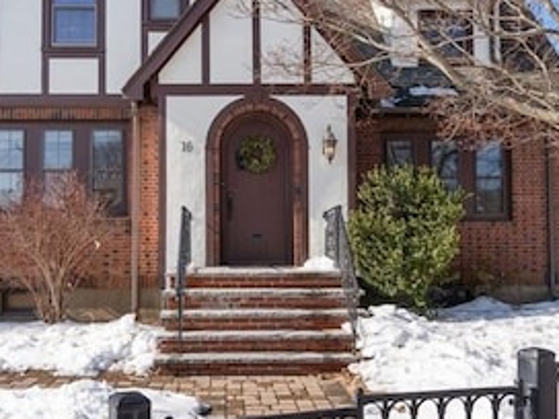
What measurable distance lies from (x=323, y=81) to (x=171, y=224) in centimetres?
351

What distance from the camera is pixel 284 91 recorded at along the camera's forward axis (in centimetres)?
1095

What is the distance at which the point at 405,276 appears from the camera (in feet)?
33.5

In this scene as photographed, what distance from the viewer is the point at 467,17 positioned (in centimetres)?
777

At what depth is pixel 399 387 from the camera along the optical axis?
676 cm

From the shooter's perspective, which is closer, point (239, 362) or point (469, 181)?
point (239, 362)

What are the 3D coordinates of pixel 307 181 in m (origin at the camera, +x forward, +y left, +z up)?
(11.03, -0.45, 0.47)

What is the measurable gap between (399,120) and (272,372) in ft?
21.0

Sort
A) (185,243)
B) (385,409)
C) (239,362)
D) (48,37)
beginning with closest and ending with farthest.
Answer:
1. (385,409)
2. (239,362)
3. (185,243)
4. (48,37)

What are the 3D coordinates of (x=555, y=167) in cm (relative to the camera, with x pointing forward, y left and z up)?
(1263, -528, 79)

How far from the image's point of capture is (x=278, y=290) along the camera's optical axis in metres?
9.14

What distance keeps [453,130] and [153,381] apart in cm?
668

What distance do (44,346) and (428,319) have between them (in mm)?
5902

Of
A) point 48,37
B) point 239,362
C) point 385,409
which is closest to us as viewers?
point 385,409

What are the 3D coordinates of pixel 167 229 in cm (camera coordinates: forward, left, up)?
(1089, 195, -34)

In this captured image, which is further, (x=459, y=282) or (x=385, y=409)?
(x=459, y=282)

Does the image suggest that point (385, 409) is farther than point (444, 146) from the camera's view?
No

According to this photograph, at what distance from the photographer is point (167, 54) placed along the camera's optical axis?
426 inches

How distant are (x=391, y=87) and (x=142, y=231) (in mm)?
5136

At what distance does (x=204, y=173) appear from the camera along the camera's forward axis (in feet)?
36.1

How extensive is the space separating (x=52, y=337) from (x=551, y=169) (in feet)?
31.7

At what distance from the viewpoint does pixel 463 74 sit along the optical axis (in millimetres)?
8723

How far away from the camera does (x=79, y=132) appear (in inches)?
469
